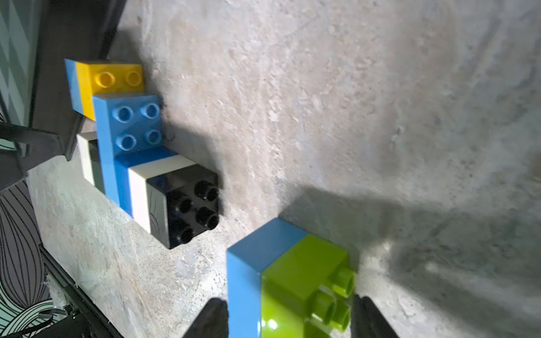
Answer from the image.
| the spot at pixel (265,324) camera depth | 105 millimeters |
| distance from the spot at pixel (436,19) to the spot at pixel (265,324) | 107 millimeters |
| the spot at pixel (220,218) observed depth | 164 millimeters |
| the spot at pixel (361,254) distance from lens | 112 millimeters |
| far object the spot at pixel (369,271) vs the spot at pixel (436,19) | the spot at pixel (369,271) |
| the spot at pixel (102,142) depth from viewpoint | 171 millimeters |
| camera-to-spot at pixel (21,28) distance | 198 millimeters |
